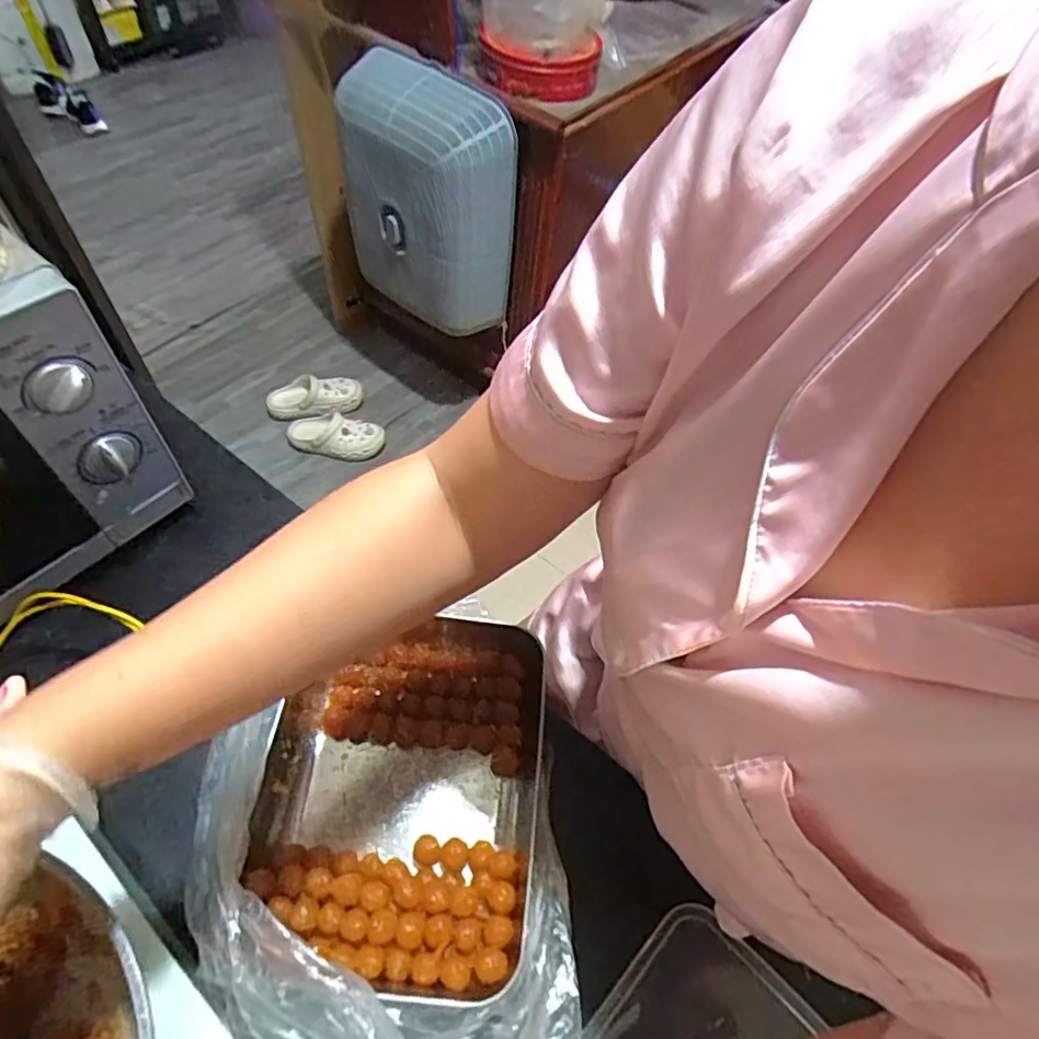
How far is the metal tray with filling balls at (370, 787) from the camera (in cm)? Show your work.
Opposite edges: (438, 616), (435, 1003)
True size ≈ 29.2 cm
Size in pixels = √((438 - 435)² + (1003 - 616)²) = 387 px
Focal length ≈ 630 px
Distance from the camera = focal length × true size / size in pixels = 630 × 29.2 / 387 = 47.5 cm
